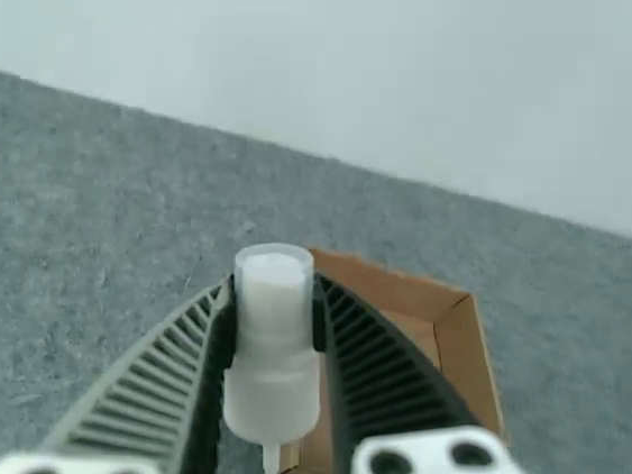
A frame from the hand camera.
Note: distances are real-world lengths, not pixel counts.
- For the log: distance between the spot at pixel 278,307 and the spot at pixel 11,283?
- 27.7cm.
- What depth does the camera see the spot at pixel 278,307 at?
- 12.3cm.
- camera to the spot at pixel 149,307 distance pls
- 35.3cm.
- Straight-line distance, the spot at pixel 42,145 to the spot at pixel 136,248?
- 12.2cm.
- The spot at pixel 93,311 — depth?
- 33.5cm.
